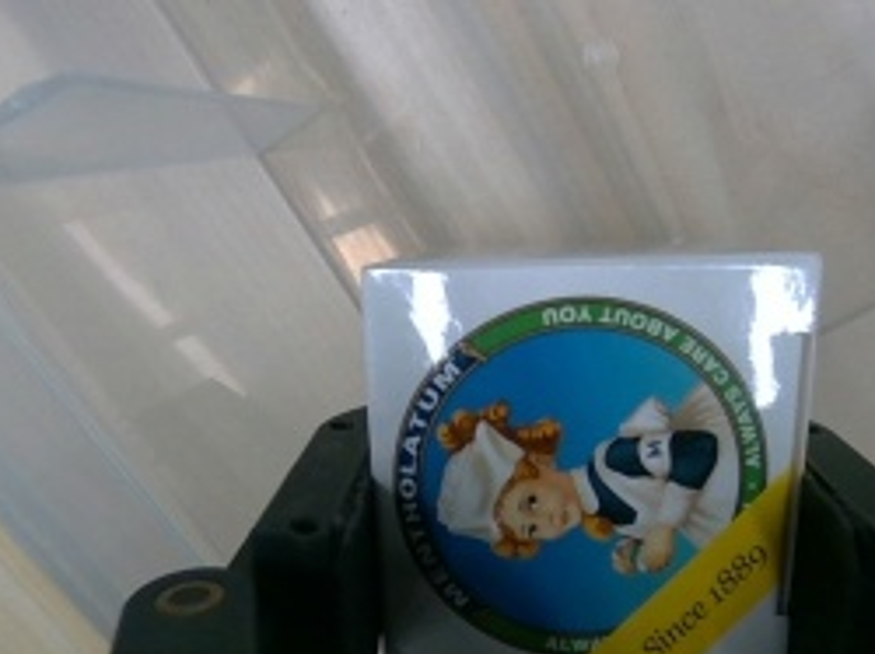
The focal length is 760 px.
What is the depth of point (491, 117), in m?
0.150
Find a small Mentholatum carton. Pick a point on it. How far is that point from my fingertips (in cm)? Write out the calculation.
Where the fingertips would meet: at (563, 463), depth ≈ 11.2 cm
Small Mentholatum carton: at (589, 382), depth ≈ 7.9 cm
Forward = object depth - fingertip depth = 7.9 - 11.2 = -3.3 cm
Right of the fingertips ≈ 0.0 cm
Down from the fingertips ≈ -1.0 cm
Total distance = √(forward² + right² + down²) = √((-3.3)² + 0.0² + (-1.0)²) = 3.4 cm
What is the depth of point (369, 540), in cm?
8.1
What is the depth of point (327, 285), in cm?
16.4
